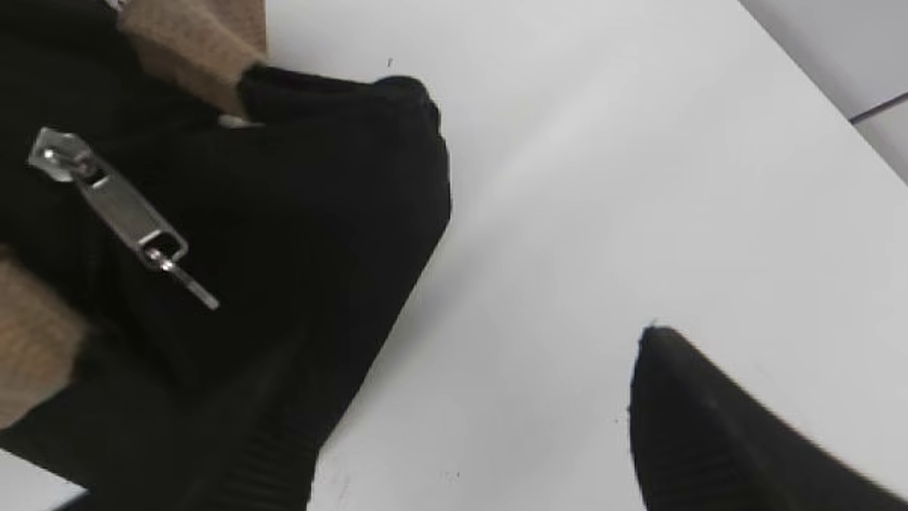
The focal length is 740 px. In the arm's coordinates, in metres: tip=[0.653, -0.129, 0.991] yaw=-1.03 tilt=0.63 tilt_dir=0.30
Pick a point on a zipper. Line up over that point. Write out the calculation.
Zipper: pixel (58, 153)
Where the gripper would land: (387, 381)
Offset right in the image ≈ -0.075 m
Offset up in the image ≈ 0.044 m
Image right, in the arm's axes = (cos(yaw), sin(yaw)) = (cos(-1.03), sin(-1.03)) = (0.515, -0.857)
Image up, in the arm's axes = (-sin(yaw), cos(yaw)) = (0.857, 0.515)
Move = offset right × image right + offset up × image up = -0.075 × (0.515, -0.857) + 0.044 × (0.857, 0.515) = (-0.001, 0.087) m
New position = tip + move = (0.653, -0.129) + (-0.001, 0.087) = (0.652, -0.042) m
Length of the move = √((-0.001)² + 0.087²) = 0.087 m
Lined up before the move (within 0.02 m)? 0.087 ≥ 0.02, so no
